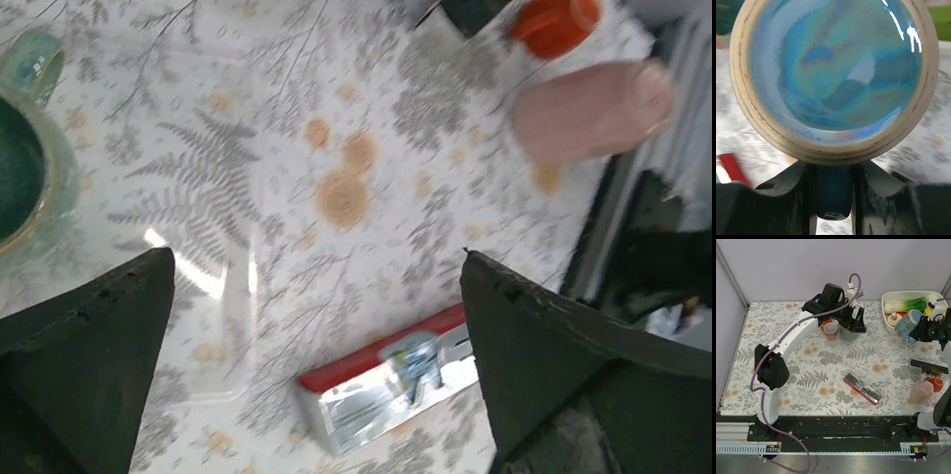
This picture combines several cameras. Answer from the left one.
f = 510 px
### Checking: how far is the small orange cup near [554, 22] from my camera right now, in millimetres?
470 millimetres

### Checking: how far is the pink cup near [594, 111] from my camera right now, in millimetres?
420 millimetres

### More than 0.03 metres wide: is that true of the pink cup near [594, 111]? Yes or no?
Yes

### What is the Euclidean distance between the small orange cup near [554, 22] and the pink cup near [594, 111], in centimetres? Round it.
10 centimetres

